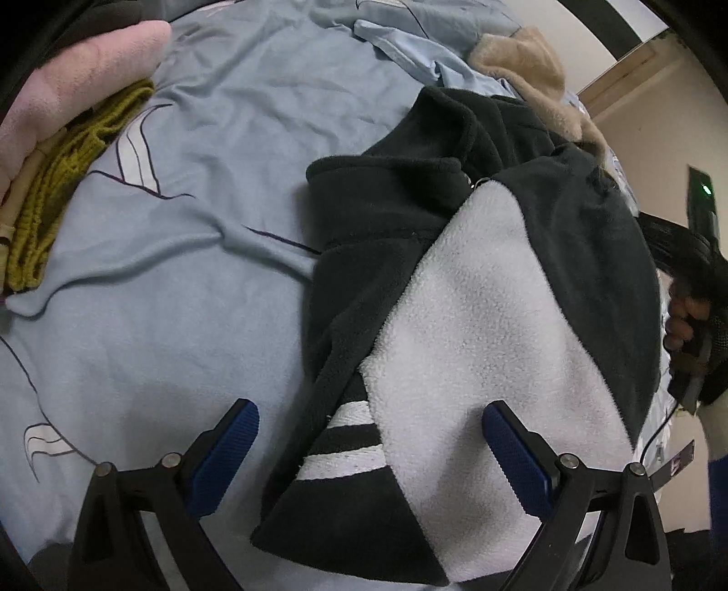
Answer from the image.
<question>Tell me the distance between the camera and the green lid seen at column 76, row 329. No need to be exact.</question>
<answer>The camera can't see the green lid from here.</answer>
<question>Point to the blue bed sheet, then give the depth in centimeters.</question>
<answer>column 182, row 296, 12 cm</answer>
